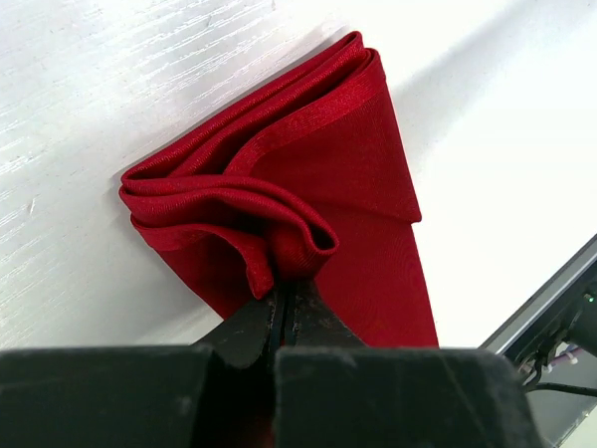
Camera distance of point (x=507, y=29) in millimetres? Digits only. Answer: 171
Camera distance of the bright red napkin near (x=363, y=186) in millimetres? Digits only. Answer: 148
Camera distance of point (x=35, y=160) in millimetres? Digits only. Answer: 98
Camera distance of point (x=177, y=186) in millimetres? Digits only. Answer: 107
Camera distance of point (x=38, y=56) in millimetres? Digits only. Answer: 90
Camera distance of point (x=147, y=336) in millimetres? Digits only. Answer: 137
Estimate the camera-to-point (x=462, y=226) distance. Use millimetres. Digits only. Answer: 217
